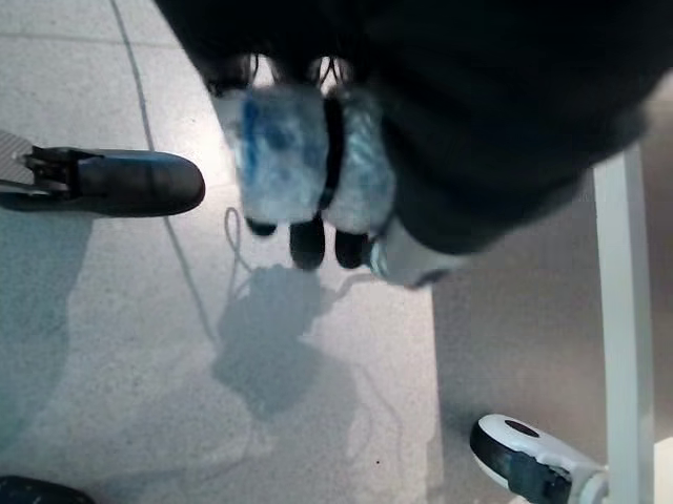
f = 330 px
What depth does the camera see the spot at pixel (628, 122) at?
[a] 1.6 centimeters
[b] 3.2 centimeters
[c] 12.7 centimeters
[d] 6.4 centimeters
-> [d]
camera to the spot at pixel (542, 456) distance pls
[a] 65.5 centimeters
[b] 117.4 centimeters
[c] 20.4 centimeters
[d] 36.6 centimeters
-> [d]
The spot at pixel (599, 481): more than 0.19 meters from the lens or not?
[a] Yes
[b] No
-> [a]
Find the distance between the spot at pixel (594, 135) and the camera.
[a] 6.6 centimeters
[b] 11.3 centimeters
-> [a]
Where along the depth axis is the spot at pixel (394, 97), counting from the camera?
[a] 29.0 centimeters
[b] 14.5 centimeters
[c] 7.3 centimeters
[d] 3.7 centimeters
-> [c]
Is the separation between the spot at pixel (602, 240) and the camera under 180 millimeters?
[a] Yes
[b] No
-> [b]
